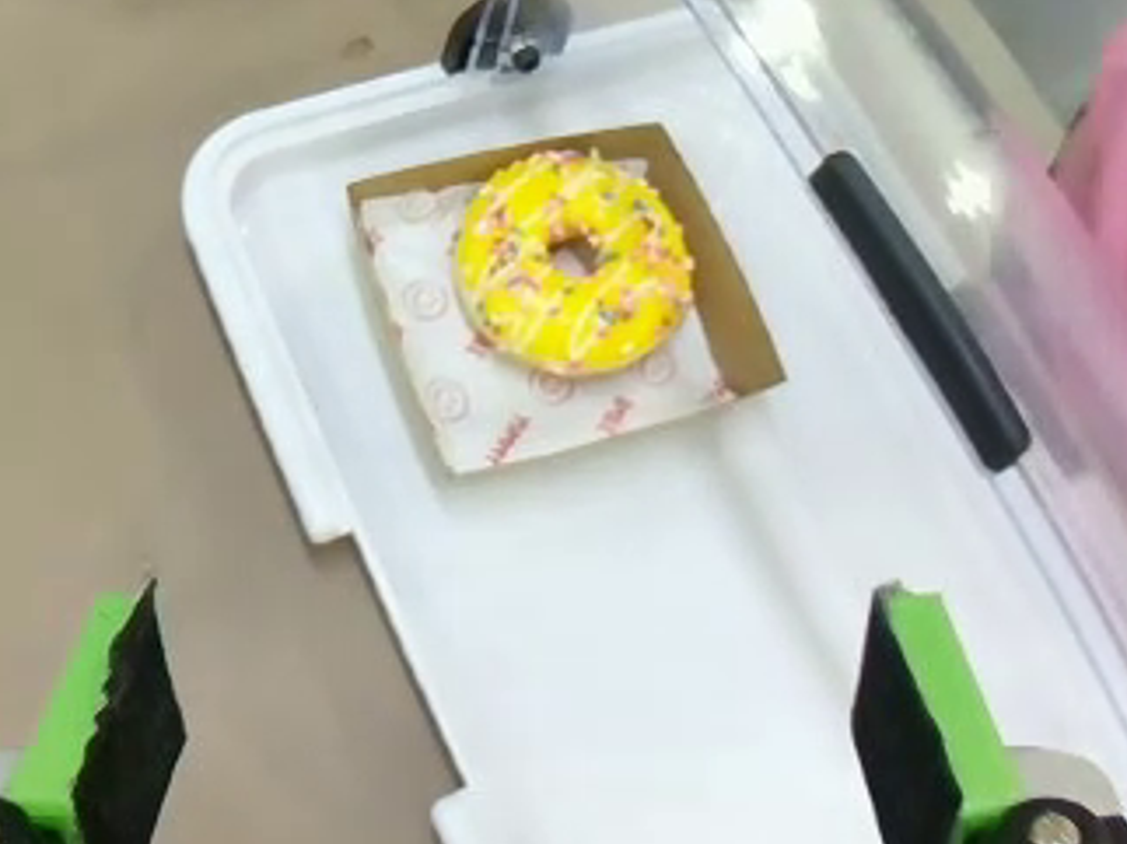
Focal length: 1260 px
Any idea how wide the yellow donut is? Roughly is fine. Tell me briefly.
The physical width of the yellow donut comes out to 4 inches.
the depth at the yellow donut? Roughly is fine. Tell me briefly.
The yellow donut is at a depth of 19 inches.
